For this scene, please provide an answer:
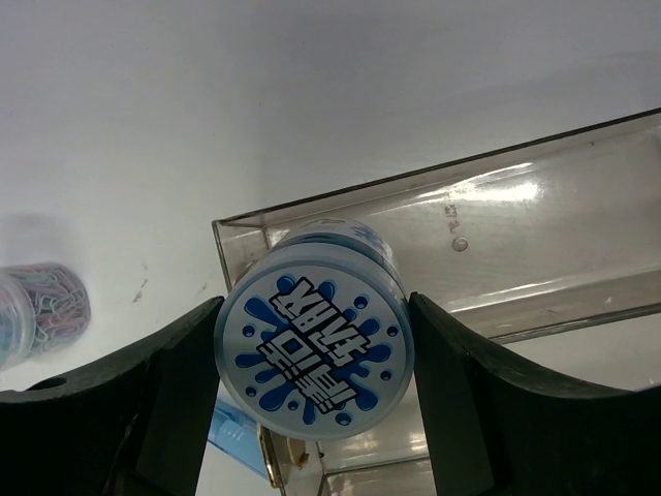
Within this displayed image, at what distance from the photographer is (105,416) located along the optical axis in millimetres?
69

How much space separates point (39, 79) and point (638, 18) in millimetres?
364

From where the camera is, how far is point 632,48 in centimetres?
21.9

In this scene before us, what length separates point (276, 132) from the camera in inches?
9.71

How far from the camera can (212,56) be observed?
0.824 ft

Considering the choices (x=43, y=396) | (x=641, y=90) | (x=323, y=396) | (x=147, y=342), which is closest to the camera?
(x=43, y=396)

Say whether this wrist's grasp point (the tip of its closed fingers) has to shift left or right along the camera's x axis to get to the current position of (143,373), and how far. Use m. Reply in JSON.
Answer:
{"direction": "left", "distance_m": 0.033}

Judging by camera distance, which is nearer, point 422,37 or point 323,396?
point 323,396

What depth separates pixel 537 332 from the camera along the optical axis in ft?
0.74

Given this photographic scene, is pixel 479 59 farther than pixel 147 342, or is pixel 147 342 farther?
pixel 479 59

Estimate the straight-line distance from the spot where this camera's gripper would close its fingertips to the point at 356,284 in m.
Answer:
0.04

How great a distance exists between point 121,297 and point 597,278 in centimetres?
28.7

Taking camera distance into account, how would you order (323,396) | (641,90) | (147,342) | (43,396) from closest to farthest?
(43,396) < (147,342) < (323,396) < (641,90)

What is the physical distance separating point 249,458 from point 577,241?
22.7 cm

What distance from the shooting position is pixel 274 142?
247 mm

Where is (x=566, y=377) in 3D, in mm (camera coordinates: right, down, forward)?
(45, 24, 77)

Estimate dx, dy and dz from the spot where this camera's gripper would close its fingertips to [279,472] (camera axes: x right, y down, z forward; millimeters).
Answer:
(-20, 87, 45)

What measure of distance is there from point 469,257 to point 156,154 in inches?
7.97

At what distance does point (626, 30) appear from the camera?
219 mm

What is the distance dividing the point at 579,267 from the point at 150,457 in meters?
0.23

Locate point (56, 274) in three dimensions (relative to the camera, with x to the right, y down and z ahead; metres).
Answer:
(-0.174, 0.015, 0.255)

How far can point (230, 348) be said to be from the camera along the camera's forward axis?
123 millimetres

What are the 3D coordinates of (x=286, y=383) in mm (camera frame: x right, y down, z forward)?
(-14, 41, 125)

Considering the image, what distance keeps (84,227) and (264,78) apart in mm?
153

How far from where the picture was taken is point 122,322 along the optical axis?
0.26m

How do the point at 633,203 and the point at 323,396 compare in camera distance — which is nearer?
the point at 323,396

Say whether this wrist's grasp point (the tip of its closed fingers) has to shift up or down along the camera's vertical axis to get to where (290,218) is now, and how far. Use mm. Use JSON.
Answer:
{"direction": "up", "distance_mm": 39}
